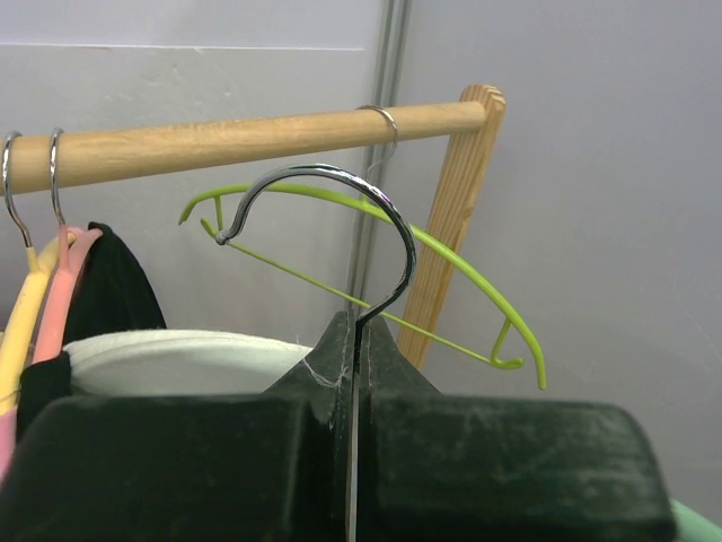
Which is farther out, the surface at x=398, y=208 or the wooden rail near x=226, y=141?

The surface at x=398, y=208.

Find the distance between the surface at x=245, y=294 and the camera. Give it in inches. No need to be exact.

28 inches.

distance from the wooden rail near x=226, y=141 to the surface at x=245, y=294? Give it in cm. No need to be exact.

46 centimeters.

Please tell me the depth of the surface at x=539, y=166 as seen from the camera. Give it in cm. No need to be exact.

58 centimeters.

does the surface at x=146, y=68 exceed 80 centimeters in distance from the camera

No.

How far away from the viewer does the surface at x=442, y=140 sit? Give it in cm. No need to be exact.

67 centimeters.

